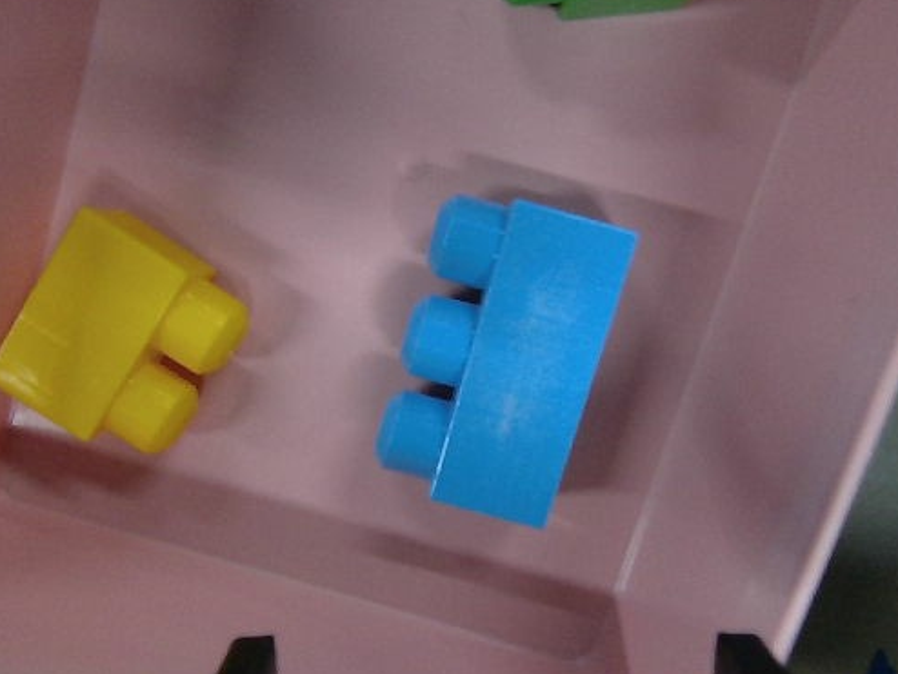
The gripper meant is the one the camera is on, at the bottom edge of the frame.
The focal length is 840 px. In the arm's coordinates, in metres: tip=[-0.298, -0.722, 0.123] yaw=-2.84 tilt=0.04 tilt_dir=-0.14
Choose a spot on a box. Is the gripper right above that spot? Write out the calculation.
Box: at (279, 88)
Where the gripper would land: (489, 509)
Error right in the picture ≈ -0.065 m
Error up in the picture ≈ 0.133 m
Picture right, in the arm's axes = (cos(yaw), sin(yaw)) = (cos(-2.84), sin(-2.84)) = (-0.955, -0.297)
Picture up, in the arm's axes = (-sin(yaw), cos(yaw)) = (0.297, -0.955)
Move = error right * picture right + error up * picture up = -0.065 * (-0.955, -0.297) + 0.133 * (0.297, -0.955) = (0.102, -0.108) m
Goal = tip + move = (-0.298, -0.722) + (0.102, -0.108) = (-0.196, -0.830) m
Length of the move = sqrt(0.102^2 + (-0.108)^2) = 0.149 m
Lined up (within 0.02 m)? 0.149 >= 0.02, so no
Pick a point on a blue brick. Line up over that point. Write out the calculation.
Blue brick: at (517, 355)
Where the gripper would land: (489, 509)
Error right in the picture ≈ 0.009 m
Error up in the picture ≈ 0.047 m
Picture right, in the arm's axes = (cos(yaw), sin(yaw)) = (cos(-2.84), sin(-2.84)) = (-0.955, -0.297)
Picture up, in the arm's axes = (-sin(yaw), cos(yaw)) = (0.297, -0.955)
Move = error right * picture right + error up * picture up = 0.009 * (-0.955, -0.297) + 0.047 * (0.297, -0.955) = (0.005, -0.048) m
Goal = tip + move = (-0.298, -0.722) + (0.005, -0.048) = (-0.293, -0.770) m
Length of the move = sqrt(0.005^2 + (-0.048)^2) = 0.048 m
Lined up before moving (within 0.02 m)? 0.048 >= 0.02, so no
